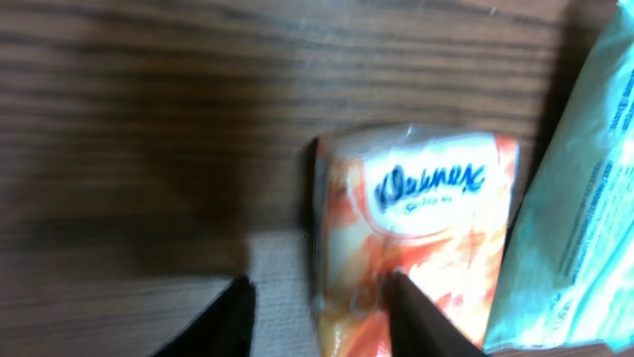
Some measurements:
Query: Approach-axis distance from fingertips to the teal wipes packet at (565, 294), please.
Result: Close to 0.8 cm.
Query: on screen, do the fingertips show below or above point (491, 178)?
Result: In the photo, the fingertips are below point (491, 178).
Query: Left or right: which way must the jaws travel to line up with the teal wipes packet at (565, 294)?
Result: The teal wipes packet at (565, 294)? right.
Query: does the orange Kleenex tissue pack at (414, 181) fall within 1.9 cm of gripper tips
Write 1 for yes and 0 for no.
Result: 0
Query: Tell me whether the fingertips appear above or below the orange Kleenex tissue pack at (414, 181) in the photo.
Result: The fingertips appear below the orange Kleenex tissue pack at (414, 181) in the photo.
